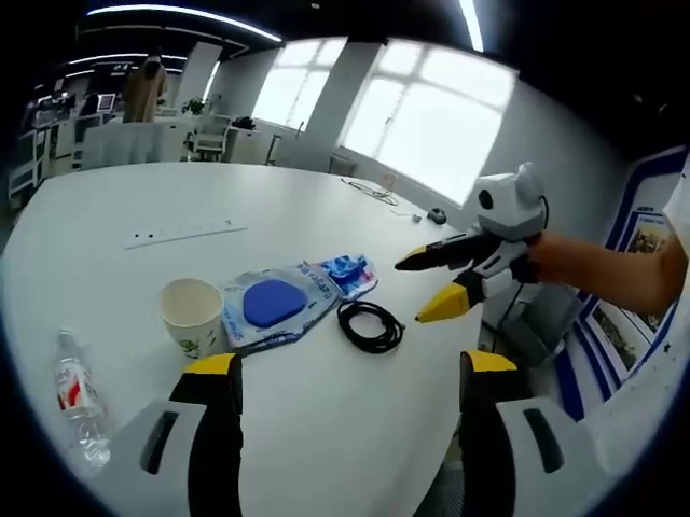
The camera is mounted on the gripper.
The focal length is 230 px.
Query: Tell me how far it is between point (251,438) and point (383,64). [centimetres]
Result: Roughly 331.7 cm in a straight line.
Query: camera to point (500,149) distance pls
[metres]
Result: 1.656 m from the camera.
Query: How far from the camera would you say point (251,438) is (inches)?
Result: 6.1 in from the camera.
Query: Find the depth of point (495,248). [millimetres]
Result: About 227 mm.
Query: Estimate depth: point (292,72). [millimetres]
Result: I'd estimate 2890 mm.
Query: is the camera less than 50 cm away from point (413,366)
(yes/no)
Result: Yes.
